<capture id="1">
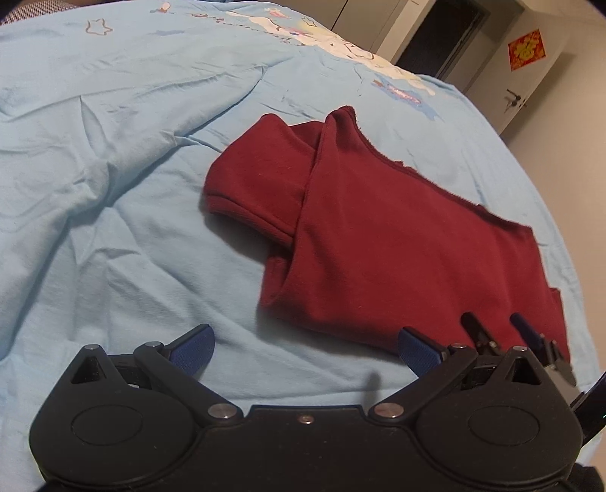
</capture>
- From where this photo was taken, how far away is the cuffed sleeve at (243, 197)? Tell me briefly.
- Somewhere near 17.9 centimetres.
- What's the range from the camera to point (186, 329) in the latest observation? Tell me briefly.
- 13.9 centimetres or so.
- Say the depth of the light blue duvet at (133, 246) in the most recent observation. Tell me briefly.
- I'd say 14.7 centimetres.
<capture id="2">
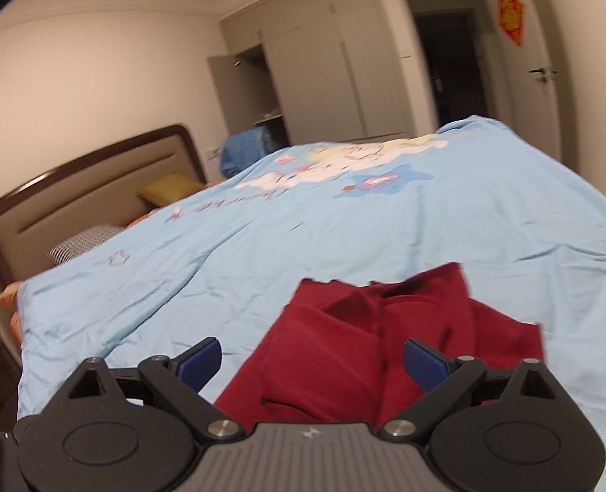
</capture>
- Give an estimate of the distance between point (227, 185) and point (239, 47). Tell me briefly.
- Approximately 240.5 centimetres.
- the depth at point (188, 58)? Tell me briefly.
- Close to 242.0 centimetres.
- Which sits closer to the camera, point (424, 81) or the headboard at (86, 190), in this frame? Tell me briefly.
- The headboard at (86, 190) is closer to the camera.
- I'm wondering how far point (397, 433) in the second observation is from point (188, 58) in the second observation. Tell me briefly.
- Just about 327.3 centimetres.
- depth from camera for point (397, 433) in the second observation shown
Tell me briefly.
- About 5.1 centimetres.
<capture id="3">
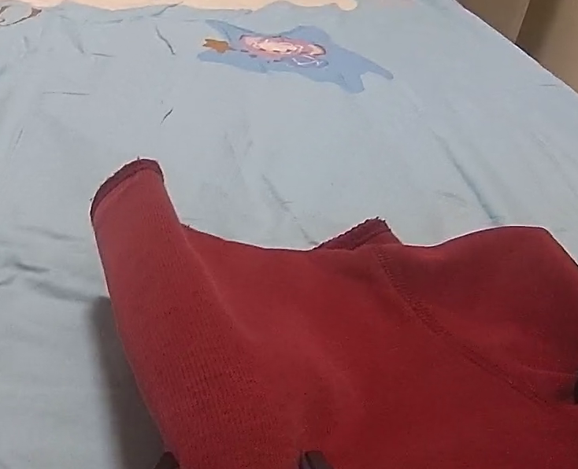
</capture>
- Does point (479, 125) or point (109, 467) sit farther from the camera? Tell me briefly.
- Point (479, 125) lies farther out.
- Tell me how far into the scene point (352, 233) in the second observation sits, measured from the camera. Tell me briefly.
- Somewhere near 56.6 centimetres.
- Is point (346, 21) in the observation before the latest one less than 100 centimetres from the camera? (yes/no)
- no
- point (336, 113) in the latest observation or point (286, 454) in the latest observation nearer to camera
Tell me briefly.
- Should be point (286, 454) in the latest observation.
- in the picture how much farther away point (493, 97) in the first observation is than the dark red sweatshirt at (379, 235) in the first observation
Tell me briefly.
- Point (493, 97) in the first observation sits 154.6 centimetres further back.
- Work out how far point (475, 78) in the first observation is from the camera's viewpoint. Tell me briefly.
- Point (475, 78) in the first observation sits about 209.8 centimetres away.
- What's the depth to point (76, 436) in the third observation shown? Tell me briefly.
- 22.2 centimetres or so.
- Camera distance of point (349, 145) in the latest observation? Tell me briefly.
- 54.0 centimetres, roughly.
